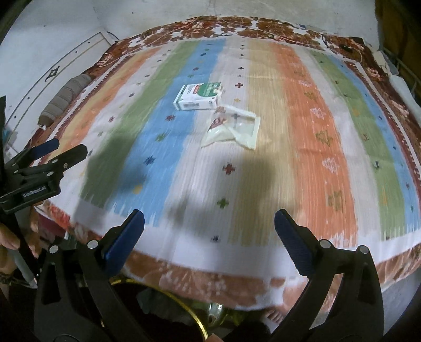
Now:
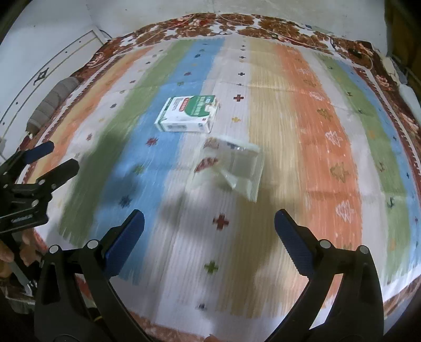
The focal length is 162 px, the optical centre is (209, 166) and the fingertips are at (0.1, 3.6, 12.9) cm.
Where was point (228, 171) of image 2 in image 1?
[233, 128]
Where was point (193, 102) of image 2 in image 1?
[204, 87]
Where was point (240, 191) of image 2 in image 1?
[242, 142]
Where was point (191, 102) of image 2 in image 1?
[202, 87]
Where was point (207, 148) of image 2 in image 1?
[217, 113]
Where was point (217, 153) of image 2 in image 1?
[224, 116]
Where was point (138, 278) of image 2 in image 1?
[159, 220]
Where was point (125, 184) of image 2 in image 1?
[148, 149]
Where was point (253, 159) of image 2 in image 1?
[251, 122]
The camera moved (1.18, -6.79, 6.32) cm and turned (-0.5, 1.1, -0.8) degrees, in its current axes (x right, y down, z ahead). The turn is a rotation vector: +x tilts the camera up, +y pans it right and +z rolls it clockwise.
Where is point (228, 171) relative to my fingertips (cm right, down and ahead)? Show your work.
In image 1: (233, 128)
Lens distortion: small
Corrected for the turn = (233, 128) rotated by (0.5, -1.1, 0.8) degrees = (230, 127)
Shift in y = 127 - 171 = -44 px
Pixels from centre = 127 - 166 = -39 px
Depth = (focal length * move down - pixels from centre * move ahead) / shift = (162 * (-6.79) - (-39) * 6.32) / (-44) = (-1099.98 - (-246.48)) / (-44) = -853.5 / (-44) = 19.4 cm
Right of the camera = (x - centre x) * depth / focal length = (228 - 209) * 19.4 / 162 = 2.3 cm
Down from the camera = (y - centre y) * depth / focal length = (171 - 166) * 19.4 / 162 = 0.6 cm
Offset = (right, down, depth) - fingertips = (2.3, 0.6, 19.4) - (0.1, 3.6, 12.9) = (2.2, -3.0, 6.5) cm
Would the fingertips close on that exact spot? no
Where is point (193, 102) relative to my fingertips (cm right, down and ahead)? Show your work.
In image 1: (204, 87)
Lens distortion: too large to triangulate
Estimated depth ~ 27.0 cm
Right of the camera ~ -2.7 cm
Down from the camera ~ -11.3 cm
Offset = (right, down, depth) - fingertips = (-2.7, -11.3, 27.0) - (0.1, 3.6, 12.9) = (-2.8, -14.9, 14.1) cm
Would the fingertips close on that exact spot? no
